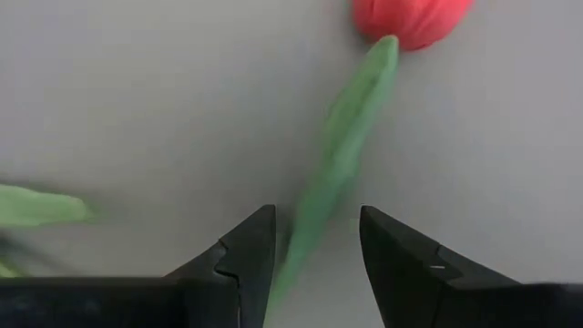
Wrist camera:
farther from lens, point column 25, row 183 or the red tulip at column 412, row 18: point column 25, row 183
